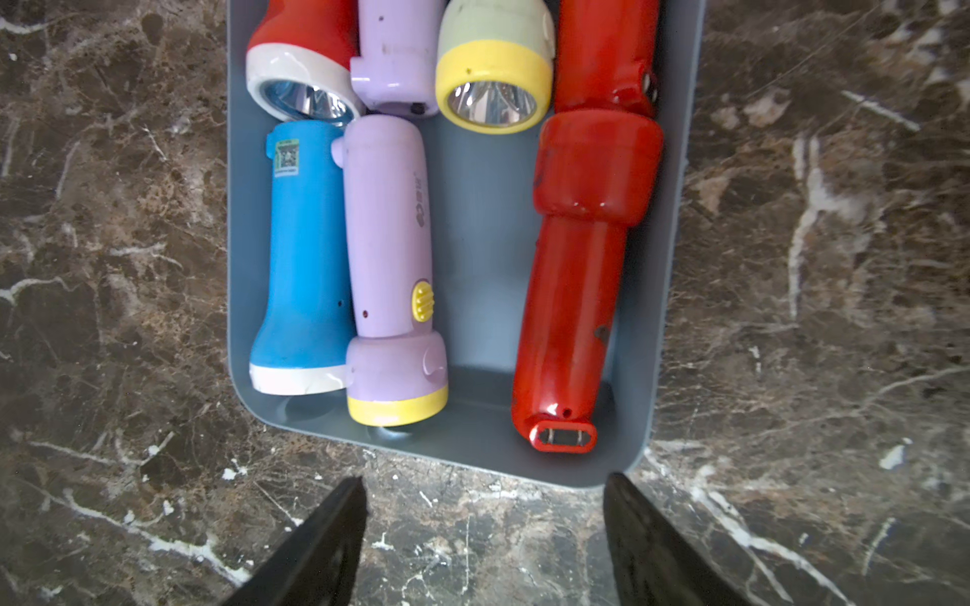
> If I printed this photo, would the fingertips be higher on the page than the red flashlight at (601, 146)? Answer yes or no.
No
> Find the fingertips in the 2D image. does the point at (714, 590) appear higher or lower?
Lower
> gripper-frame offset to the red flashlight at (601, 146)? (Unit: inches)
right 1.6, then up 3.1, then forward 2.6
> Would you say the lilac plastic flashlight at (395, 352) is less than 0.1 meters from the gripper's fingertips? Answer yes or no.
Yes
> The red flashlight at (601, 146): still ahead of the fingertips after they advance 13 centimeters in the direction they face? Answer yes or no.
No
